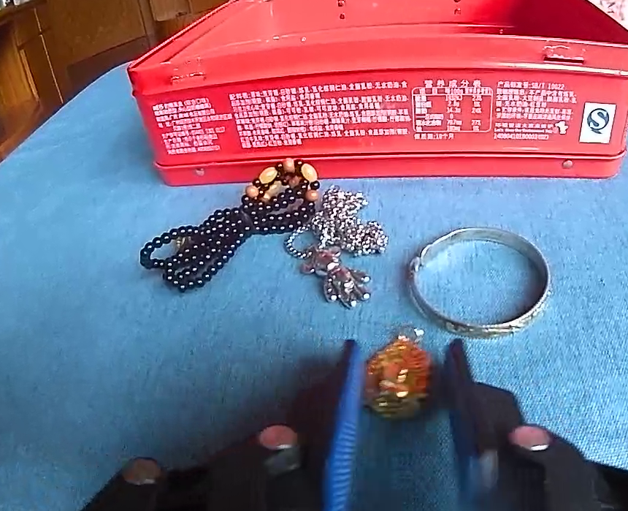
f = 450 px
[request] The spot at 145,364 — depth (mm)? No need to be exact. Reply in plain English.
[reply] Relative to the camera, the spot at 145,364 sits at a depth of 149 millimeters.
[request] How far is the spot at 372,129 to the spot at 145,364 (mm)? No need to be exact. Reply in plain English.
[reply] A string stretched from the spot at 372,129 to the spot at 145,364 would measure 133 millimeters.
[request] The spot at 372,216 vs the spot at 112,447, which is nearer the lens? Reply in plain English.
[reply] Weighing the spot at 372,216 against the spot at 112,447 for camera distance, the nearer is the spot at 112,447.
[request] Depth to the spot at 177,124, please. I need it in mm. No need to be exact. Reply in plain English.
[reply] Looking through the camera, the spot at 177,124 is about 208 millimeters away.
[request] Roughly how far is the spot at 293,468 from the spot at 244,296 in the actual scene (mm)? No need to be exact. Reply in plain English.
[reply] In the real scene, the spot at 293,468 and the spot at 244,296 are separated by 94 millimeters, point to point.
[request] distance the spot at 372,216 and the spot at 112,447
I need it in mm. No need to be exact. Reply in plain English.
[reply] The vector from the spot at 372,216 to the spot at 112,447 has a length of 134 millimeters.
